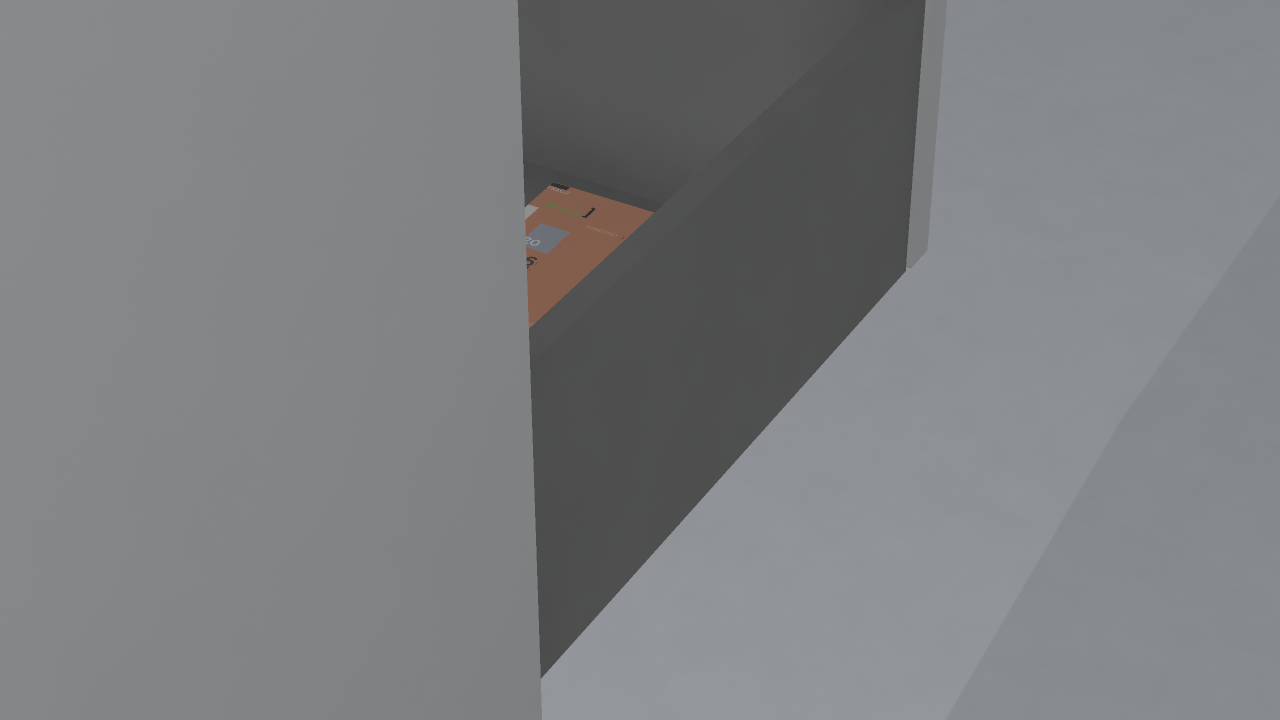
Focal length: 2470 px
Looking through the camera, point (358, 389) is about 0.5 m away.
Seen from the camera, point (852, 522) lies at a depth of 2.6 m.
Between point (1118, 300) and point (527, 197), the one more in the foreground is point (527, 197).
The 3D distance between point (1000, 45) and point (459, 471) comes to 2.9 m.
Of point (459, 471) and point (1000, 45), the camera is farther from point (1000, 45).
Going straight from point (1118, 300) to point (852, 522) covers 0.5 m.
